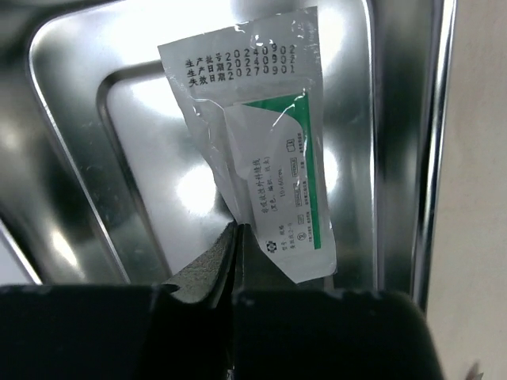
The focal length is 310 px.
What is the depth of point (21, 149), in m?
0.126
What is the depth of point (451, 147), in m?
0.132
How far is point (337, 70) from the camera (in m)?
0.115
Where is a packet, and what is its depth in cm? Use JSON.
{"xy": [245, 81], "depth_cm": 10.9}
